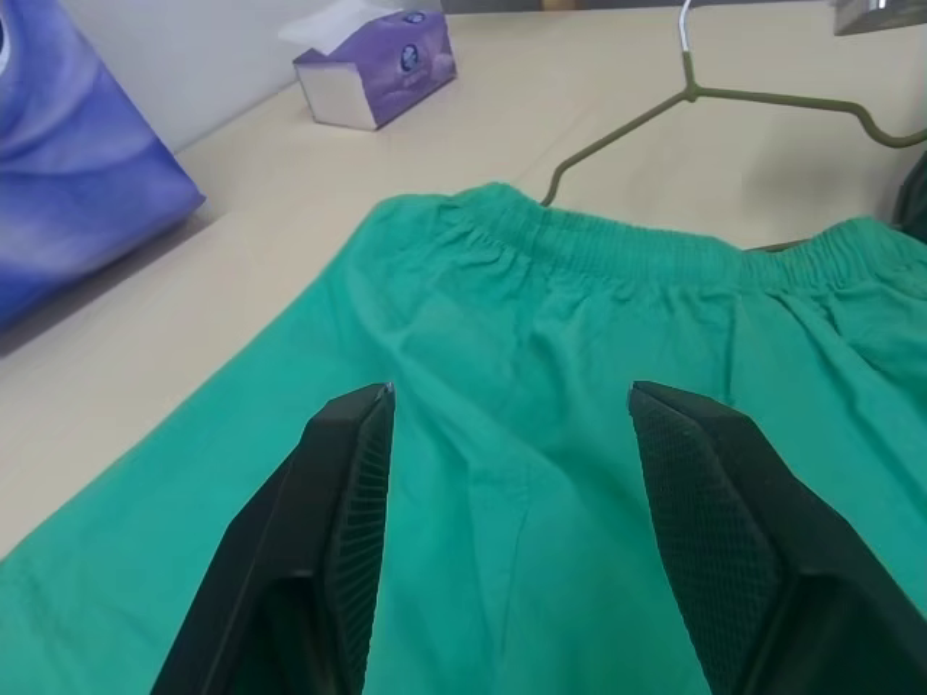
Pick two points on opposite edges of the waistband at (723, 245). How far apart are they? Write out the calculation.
Actual size ~ 19.2 cm
Edges: (472, 223), (912, 263)
Size in pixels = sqrt((912 - 472)**2 + (263 - 223)**2) = 442 px
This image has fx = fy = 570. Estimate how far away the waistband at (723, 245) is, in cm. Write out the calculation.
Depth = focal length * actual size / size in pixels = 570 * 19.2 / 442 = 24.8 cm
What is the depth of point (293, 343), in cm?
28.8
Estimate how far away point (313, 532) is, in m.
0.064
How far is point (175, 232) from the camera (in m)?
0.442
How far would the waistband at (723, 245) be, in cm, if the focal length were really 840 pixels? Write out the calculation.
Depth = focal length * actual size / size in pixels = 840 * 19.2 / 442 = 36.5 cm
